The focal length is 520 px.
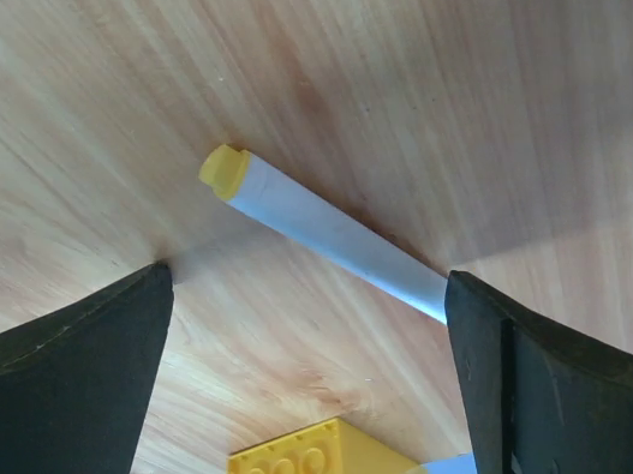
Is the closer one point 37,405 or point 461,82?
point 37,405

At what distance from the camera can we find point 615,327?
0.19m

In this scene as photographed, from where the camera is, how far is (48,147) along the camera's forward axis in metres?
0.12

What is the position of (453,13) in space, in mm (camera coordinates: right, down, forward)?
(27, -44, 99)

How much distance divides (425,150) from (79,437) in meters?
0.10

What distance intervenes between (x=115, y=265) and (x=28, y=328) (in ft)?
0.16

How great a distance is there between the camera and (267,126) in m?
0.12

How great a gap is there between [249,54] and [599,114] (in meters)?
0.08

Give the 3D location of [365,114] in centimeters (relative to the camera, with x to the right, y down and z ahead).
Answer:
(1.1, -2.8, 11.5)

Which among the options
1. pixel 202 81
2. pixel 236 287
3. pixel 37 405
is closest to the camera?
pixel 37 405

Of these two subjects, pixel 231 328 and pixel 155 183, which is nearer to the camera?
pixel 155 183

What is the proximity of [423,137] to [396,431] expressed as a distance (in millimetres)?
175

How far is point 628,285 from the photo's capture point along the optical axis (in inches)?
6.83

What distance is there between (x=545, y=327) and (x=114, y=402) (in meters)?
0.09

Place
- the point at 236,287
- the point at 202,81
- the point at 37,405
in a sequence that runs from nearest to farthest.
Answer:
the point at 37,405, the point at 202,81, the point at 236,287

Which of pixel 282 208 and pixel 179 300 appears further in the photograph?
pixel 179 300

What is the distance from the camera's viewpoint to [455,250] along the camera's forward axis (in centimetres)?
15.3

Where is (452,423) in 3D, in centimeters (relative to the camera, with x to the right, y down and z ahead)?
(6.5, 8.9, 24.7)

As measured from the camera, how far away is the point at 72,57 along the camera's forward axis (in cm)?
10.0

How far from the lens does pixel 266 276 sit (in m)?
0.16

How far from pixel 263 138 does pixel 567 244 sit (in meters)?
0.10

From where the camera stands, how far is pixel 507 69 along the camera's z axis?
109 millimetres

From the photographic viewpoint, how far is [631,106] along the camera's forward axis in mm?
118
